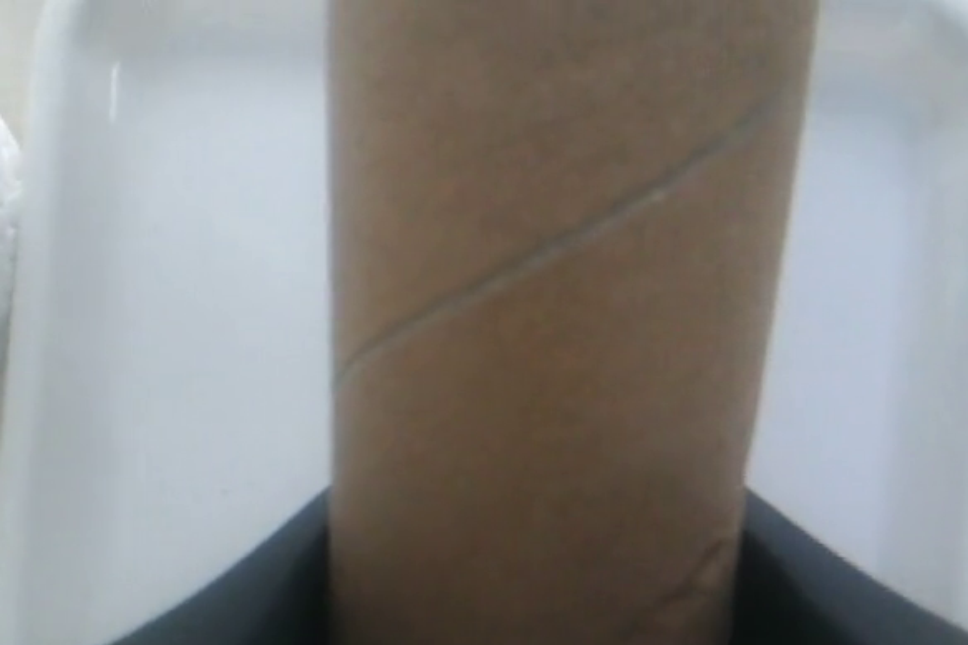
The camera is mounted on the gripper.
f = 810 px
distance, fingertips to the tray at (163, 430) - 0.093 meters.
